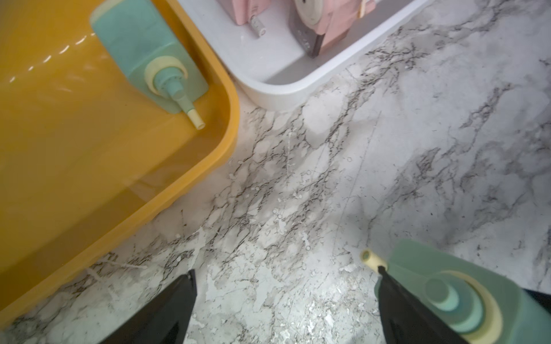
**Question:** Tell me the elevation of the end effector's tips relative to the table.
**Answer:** The drop is 12.3 centimeters.

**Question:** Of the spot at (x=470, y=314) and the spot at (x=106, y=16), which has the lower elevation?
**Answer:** The spot at (x=106, y=16) is lower.

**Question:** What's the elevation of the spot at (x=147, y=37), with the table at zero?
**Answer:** Its height is 7.5 centimeters.

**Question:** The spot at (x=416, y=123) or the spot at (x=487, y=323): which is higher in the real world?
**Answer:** It's the spot at (x=487, y=323).

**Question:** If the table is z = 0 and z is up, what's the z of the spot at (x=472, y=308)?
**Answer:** It's 11.6 centimeters up.

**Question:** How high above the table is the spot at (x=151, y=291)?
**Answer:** It's 0.0 centimeters up.

